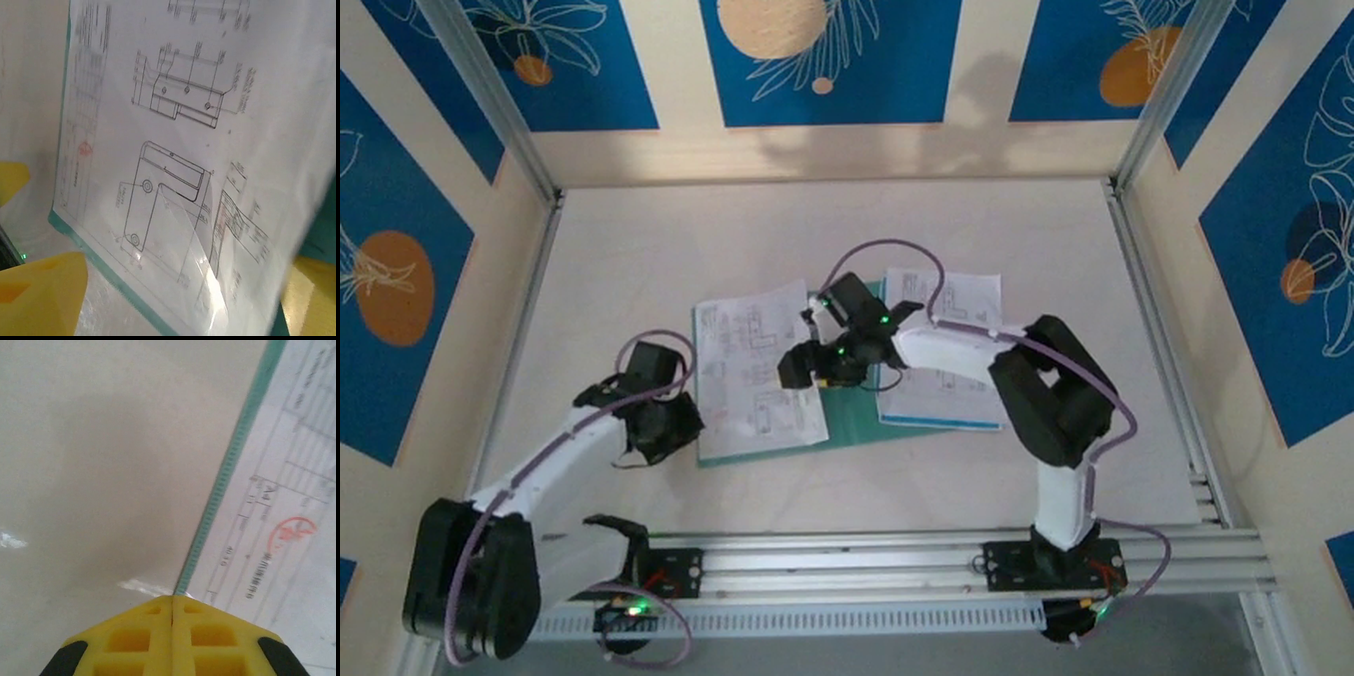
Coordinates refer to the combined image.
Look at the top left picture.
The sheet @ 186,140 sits 7.3 cm from the gripper's fingertips.
